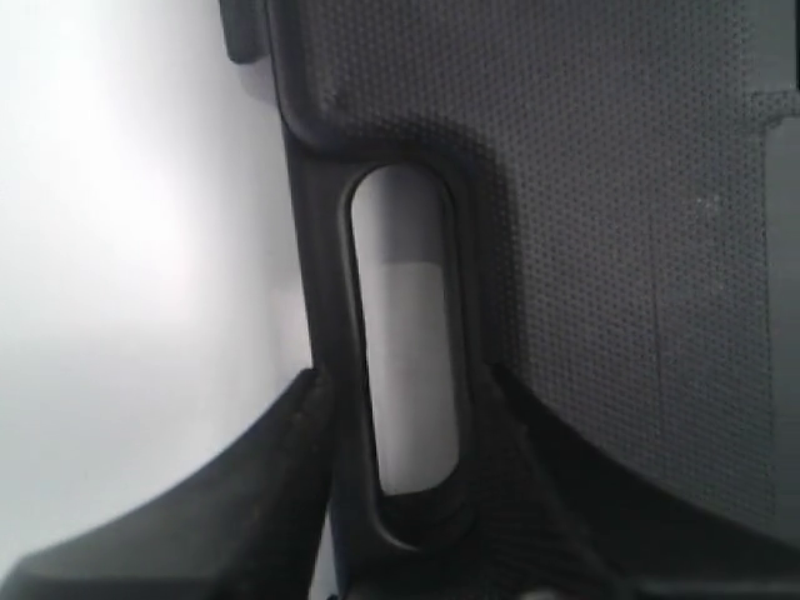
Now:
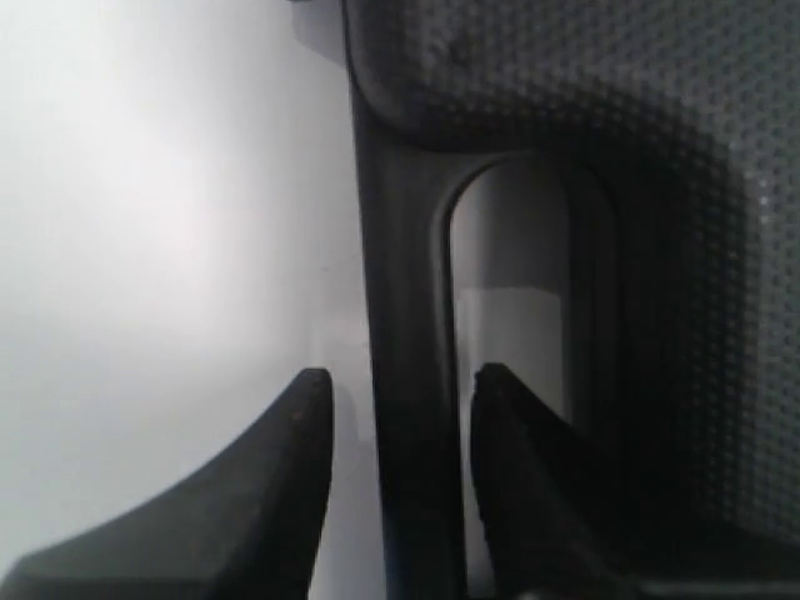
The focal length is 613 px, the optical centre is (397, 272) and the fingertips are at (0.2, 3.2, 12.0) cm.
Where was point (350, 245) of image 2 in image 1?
[287, 236]
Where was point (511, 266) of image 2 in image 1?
[405, 244]
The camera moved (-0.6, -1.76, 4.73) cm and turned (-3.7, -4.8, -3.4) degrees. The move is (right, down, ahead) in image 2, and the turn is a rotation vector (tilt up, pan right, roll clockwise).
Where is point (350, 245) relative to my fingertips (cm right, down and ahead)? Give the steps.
Match in image 1: (287, 236)
Lens distortion: small
With the camera's turn undone = (287, 236) rotated by (3.7, 4.8, 3.4) degrees = (342, 192)
Shift in y = 192 - 245 = -53 px
Pixels from centre = 192 - 272 = -80 px
Depth = (focal length · move down - pixels from centre · move ahead) / shift = (613 · (-1.76) - (-80) · 4.73) / (-53) = (-1078.88 - (-378.4)) / (-53) = -700.48 / (-53) = 13.2 cm
Right of the camera = (x - centre x) · depth / focal length = (350 - 397) · 13.2 / 613 = -1.0 cm
Down from the camera = (y - centre y) · depth / focal length = (245 - 272) · 13.2 / 613 = -0.6 cm
Offset = (right, down, depth) - fingertips = (-1.0, -0.6, 13.2) - (0.2, 3.2, 12.0) = (-1.2, -3.8, 1.2) cm
Would closing now pinch that exact spot? no
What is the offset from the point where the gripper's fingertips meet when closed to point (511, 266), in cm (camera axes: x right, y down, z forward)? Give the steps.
Match in image 1: (405, 244)
Lens distortion: small
With the camera's turn undone = (405, 244) rotated by (3.7, 4.8, 3.4) degrees = (460, 206)
Shift in y = 206 - 266 = -60 px
Pixels from centre = 206 - 272 = -66 px
Depth = (focal length · move down - pixels from centre · move ahead) / shift = (613 · (-1.76) - (-66) · 4.73) / (-60) = (-1078.88 - (-312.18)) / (-60) = -766.7 / (-60) = 12.8 cm
Right of the camera = (x - centre x) · depth / focal length = (511 - 397) · 12.8 / 613 = 2.4 cm
Down from the camera = (y - centre y) · depth / focal length = (266 - 272) · 12.8 / 613 = -0.1 cm
Offset = (right, down, depth) - fingertips = (2.4, -0.1, 12.8) - (0.2, 3.2, 12.0) = (2.2, -3.3, 0.8) cm
Would closing now pinch that exact spot? no
